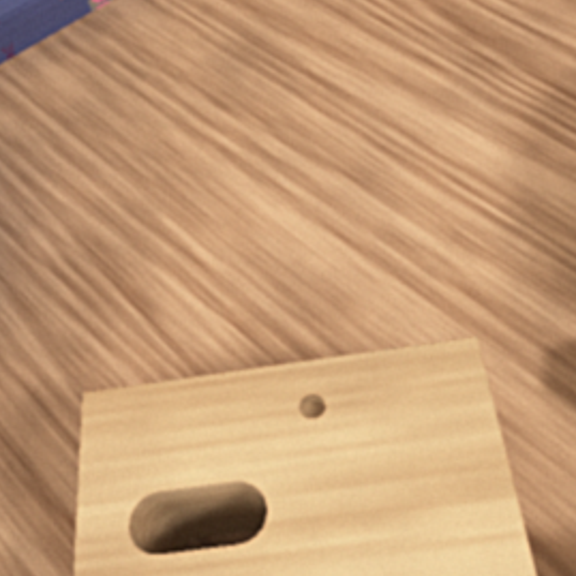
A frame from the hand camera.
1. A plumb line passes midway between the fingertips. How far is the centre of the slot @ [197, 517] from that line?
5 cm.
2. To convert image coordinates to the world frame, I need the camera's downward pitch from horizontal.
55 degrees.
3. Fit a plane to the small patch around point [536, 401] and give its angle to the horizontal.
0 degrees.
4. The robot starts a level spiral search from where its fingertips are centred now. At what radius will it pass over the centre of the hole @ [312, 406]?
7 cm.
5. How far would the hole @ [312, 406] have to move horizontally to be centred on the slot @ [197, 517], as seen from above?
4 cm.
